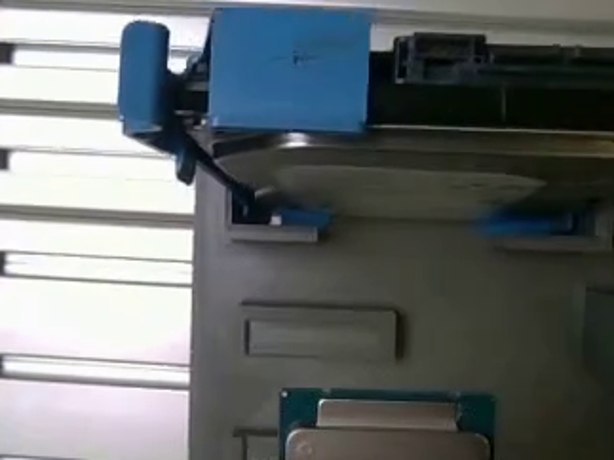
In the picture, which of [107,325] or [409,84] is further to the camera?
[107,325]

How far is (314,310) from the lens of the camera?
0.265 meters

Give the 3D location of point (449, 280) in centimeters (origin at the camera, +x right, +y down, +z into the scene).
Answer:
(5.2, 1.9, 27.1)

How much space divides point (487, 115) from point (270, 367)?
0.536 ft

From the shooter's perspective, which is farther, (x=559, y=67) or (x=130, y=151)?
(x=130, y=151)

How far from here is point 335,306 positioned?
0.273m

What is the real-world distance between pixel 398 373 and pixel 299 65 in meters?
0.173

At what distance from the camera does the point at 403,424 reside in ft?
0.470

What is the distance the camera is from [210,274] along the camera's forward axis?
0.276 m

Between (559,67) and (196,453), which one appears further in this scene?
(196,453)

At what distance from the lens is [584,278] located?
0.881 feet

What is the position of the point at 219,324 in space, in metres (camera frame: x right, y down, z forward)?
(-0.032, 0.035, 0.276)

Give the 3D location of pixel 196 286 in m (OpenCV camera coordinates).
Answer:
(-0.041, 0.021, 0.277)

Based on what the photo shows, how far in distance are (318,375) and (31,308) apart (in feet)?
0.376

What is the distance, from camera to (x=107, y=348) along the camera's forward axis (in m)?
0.285

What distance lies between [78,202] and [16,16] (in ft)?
0.244

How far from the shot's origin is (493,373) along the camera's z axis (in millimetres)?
270

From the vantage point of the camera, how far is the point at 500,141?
13.1 cm

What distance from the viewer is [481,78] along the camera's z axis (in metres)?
0.126

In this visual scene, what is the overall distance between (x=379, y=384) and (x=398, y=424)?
130 mm

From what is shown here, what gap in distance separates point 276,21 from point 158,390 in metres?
0.193

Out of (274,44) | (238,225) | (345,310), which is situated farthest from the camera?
(345,310)

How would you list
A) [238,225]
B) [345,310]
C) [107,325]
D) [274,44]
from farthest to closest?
1. [107,325]
2. [345,310]
3. [238,225]
4. [274,44]
